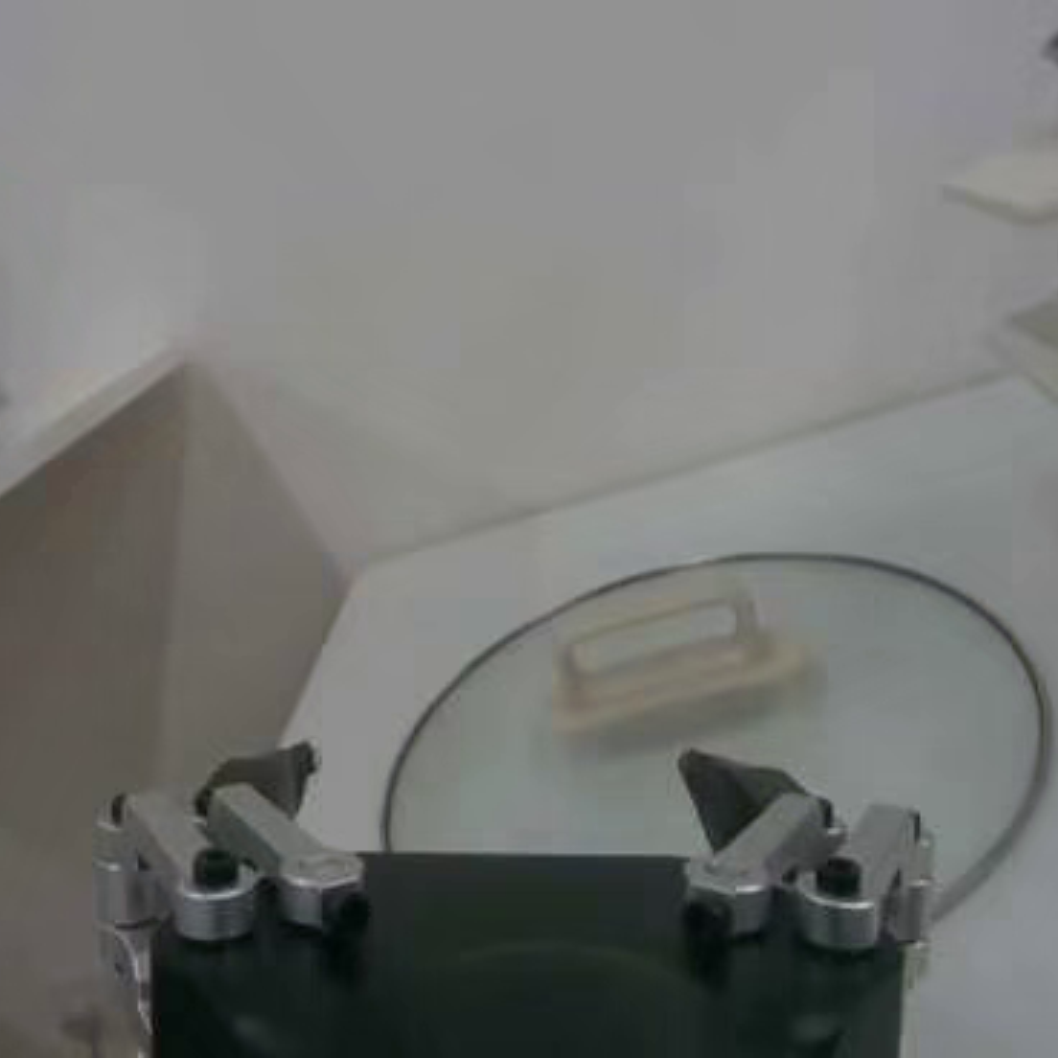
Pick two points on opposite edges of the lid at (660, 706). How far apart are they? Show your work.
Real size ≈ 27.2 cm
Endpoints: (453, 685), (1044, 747)
Apparent size = √((1044 − 453)² + (747 − 685)²) = 594 px
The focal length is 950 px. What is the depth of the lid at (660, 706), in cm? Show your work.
Depth = focal length × real size / apparent size = 950 × 27.2 / 594 = 43.5 cm
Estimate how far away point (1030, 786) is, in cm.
32.3
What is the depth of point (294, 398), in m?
0.677
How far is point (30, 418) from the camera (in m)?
0.572
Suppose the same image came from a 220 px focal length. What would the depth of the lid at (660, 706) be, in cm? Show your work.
Depth = focal length × real size / apparent size = 220 × 27.2 / 594 = 10.1 cm
